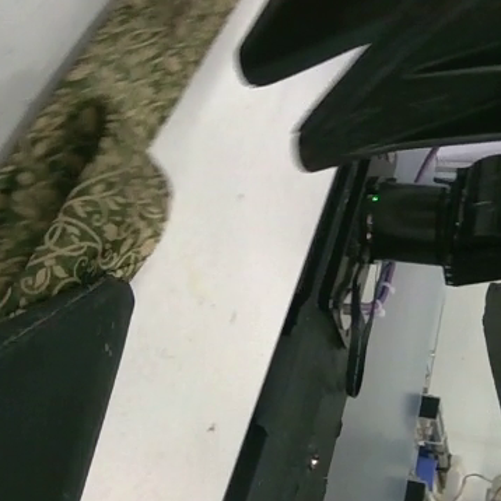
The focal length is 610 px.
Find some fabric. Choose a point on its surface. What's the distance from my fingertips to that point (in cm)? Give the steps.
Where the fingertips would meet: pixel (303, 292), depth: about 14.9 cm
Fabric: pixel (62, 226), depth: about 14.1 cm
Forward = object depth - fingertip depth = 14.1 - 14.9 = -0.8 cm
Right of the fingertips: about -5.6 cm
Down from the fingertips: about -1.6 cm
Total distance = sqrt(forward^2 + right^2 + down^2) = sqrt((-0.8)^2 + (-5.6)^2 + (-1.6)^2) = 5.9 cm
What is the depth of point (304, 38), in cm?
18.5
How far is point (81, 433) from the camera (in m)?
0.12
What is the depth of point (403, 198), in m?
0.45
